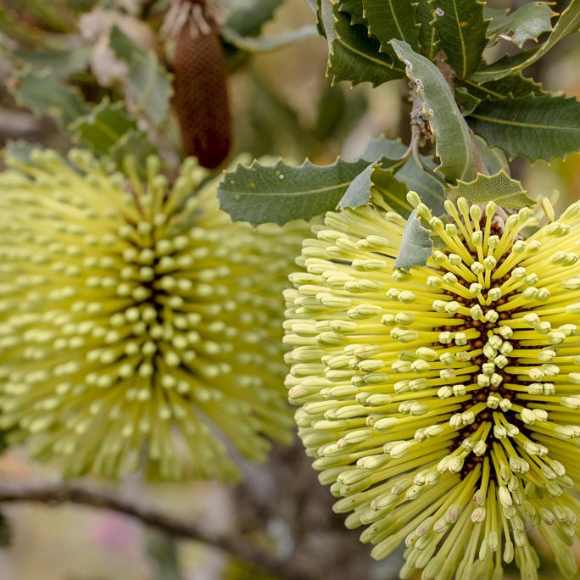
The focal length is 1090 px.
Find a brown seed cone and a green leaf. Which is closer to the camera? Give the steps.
Brown seed cone: pixel (202, 96), depth ≈ 36.5 cm
Green leaf: pixel (286, 191), depth ≈ 30.1 cm
Depths: 30.1 < 36.5
Answer: green leaf
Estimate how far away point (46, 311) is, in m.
0.358
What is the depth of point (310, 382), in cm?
28.3
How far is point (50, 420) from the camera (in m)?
0.359
